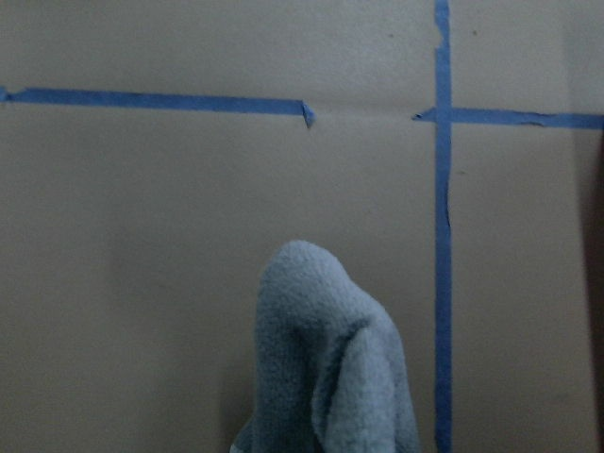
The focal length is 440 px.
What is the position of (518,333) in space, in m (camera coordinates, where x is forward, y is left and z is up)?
(0.256, -0.127, -0.064)

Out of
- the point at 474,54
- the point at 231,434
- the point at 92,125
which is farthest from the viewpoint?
the point at 474,54

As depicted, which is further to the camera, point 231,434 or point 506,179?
point 506,179

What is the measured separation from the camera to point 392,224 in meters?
0.262

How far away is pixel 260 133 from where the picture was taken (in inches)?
10.50

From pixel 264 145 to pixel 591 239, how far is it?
0.207 meters

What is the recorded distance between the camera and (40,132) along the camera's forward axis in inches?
10.28

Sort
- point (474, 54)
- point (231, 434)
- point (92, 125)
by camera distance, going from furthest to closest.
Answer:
point (474, 54) > point (92, 125) > point (231, 434)

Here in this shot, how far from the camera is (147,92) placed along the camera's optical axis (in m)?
0.267

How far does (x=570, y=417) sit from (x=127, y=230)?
0.912 feet

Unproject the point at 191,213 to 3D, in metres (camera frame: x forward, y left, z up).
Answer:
(0.258, 0.066, 0.007)

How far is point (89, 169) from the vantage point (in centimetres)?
25.9

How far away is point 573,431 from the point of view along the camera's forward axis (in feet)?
0.816

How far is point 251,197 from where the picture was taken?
261mm

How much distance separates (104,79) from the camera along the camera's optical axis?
0.877ft

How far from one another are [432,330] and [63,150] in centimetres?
24.3

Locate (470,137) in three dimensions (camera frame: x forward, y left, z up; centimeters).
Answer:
(27.3, -10.5, 5.5)

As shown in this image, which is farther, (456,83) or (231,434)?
(456,83)

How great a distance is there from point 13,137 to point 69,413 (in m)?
0.164

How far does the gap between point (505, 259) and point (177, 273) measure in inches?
7.66

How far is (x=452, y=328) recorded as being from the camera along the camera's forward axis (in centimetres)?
25.5

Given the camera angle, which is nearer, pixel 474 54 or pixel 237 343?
pixel 237 343
